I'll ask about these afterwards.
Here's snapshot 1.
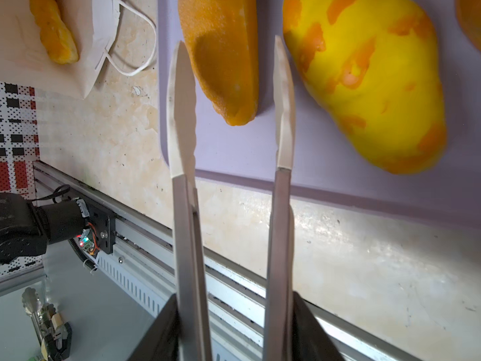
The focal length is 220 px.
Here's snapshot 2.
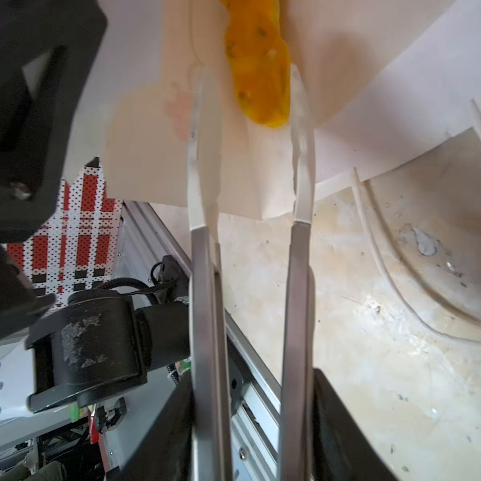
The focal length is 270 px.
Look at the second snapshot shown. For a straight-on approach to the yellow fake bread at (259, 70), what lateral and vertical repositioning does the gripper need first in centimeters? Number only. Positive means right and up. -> (1.0, 9.9)
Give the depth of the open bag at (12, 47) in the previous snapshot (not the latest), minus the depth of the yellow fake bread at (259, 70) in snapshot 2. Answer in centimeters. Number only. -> 11.2
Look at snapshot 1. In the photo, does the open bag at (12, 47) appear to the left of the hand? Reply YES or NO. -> YES
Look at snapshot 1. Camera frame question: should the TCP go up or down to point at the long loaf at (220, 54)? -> up
